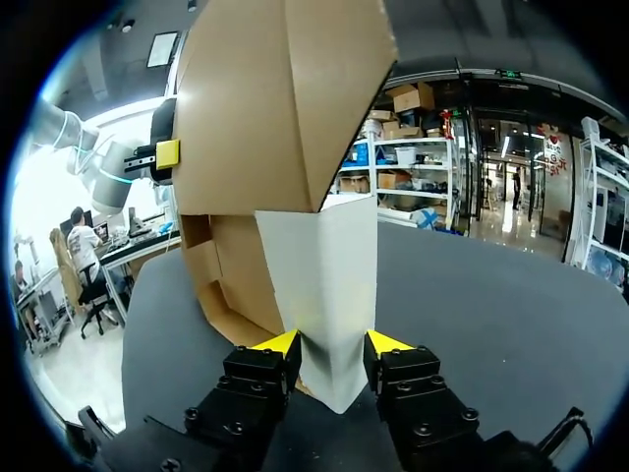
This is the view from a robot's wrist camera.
> Tell me the distance from the viewpoint to the brown walls near x=266, y=109. In cm, please.
7.9 cm.
> Please determine whether pixel x=333, y=302 is closer to the camera than pixel x=377, y=182. Answer yes or no.
Yes.
> Hey, which is nearer the camera, pixel x=426, y=378 or pixel x=246, y=158?
Pixel x=426, y=378.
> What distance is pixel x=214, y=140 from the camera at, in cm?
10.6 cm.
